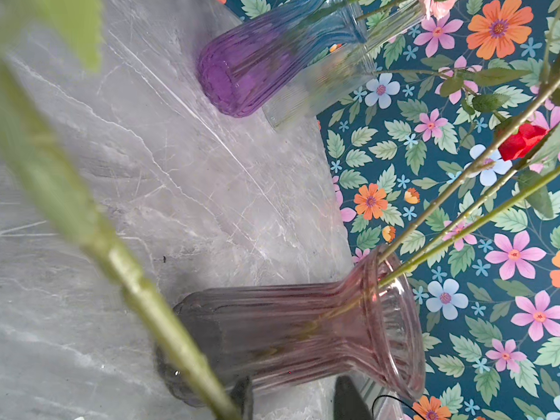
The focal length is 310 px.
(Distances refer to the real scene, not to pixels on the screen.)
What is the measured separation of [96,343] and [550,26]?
89.5 centimetres

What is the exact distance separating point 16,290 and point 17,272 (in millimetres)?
11

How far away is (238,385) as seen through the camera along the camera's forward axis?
0.097 meters

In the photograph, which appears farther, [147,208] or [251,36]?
[251,36]

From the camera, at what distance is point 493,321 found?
0.642 metres

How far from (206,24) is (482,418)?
0.921 meters

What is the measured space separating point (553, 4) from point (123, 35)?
790 mm

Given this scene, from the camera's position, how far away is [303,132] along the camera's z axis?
717mm

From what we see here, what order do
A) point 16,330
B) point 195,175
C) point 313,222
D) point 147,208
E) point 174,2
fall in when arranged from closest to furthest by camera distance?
point 16,330 < point 147,208 < point 195,175 < point 174,2 < point 313,222

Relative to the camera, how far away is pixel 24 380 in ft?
0.681

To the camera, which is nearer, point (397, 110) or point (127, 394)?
point (127, 394)

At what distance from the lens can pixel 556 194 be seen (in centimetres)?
58.7

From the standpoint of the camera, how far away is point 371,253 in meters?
0.209

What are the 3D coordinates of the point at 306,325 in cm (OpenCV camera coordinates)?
(2.0, 7.9, 22.1)

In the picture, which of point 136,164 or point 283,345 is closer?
point 283,345

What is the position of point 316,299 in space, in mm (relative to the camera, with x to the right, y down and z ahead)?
(28, 63, 227)

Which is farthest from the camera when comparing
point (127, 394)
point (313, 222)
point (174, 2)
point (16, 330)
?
point (313, 222)

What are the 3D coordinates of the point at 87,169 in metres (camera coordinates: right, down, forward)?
(-0.169, -0.033, 0.283)

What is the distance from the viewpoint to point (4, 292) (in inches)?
8.41

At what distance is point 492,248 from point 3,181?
2.594 feet

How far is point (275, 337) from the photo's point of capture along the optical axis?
232 mm

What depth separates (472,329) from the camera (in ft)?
2.175

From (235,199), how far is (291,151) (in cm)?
23.2
